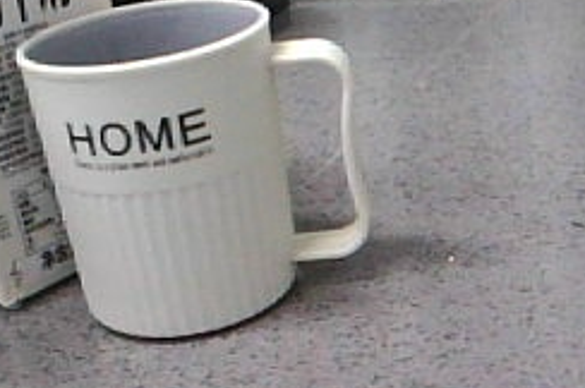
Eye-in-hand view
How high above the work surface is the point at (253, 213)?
3.9cm

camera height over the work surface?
19.0cm

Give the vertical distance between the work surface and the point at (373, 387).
0.0cm

